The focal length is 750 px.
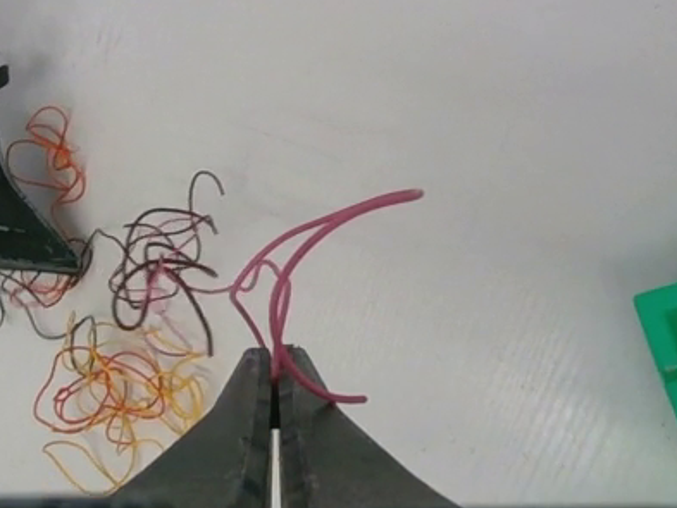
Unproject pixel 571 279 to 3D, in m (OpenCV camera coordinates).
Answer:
(0.125, 0.014, 0.415)

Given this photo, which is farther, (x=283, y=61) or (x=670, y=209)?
(x=283, y=61)

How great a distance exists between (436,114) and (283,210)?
115 millimetres

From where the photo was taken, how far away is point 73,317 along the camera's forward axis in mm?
547

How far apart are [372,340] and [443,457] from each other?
80 mm

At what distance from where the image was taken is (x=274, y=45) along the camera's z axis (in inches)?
19.73

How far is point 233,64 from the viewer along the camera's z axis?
0.513 m

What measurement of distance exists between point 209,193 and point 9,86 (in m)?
0.225

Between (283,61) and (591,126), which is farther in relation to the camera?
(283,61)

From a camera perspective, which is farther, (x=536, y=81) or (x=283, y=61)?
(x=283, y=61)

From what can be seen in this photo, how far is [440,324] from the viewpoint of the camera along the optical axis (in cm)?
44.1

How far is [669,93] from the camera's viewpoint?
40.4cm

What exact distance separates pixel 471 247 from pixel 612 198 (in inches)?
3.13

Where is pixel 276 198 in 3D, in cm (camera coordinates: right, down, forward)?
(-4.3, -3.7, 49.1)

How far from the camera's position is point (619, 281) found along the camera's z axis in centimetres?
40.5

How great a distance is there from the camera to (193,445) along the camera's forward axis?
3.59 inches

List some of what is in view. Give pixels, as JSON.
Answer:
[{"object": "pink wire", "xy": [354, 212]}]

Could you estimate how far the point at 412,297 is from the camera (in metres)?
0.449
